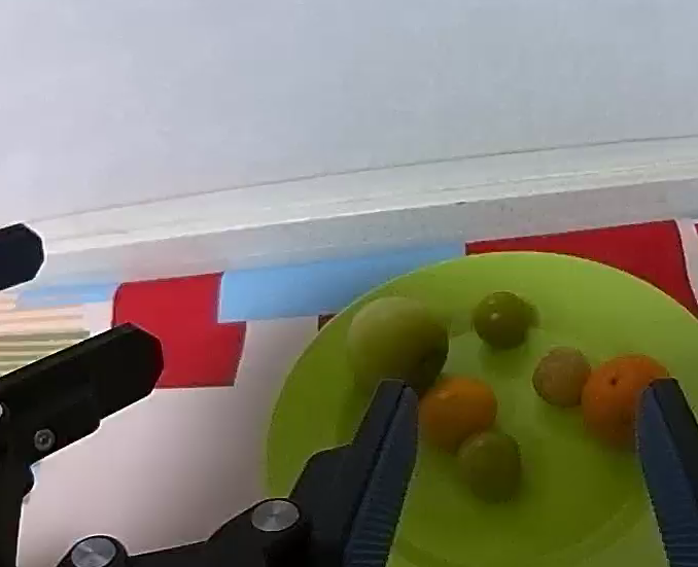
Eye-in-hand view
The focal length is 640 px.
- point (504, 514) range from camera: 25.4 cm
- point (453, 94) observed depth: 33.5 cm
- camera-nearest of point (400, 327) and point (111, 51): point (400, 327)
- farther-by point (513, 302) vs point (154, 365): 16.5 cm
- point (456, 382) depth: 28.1 cm
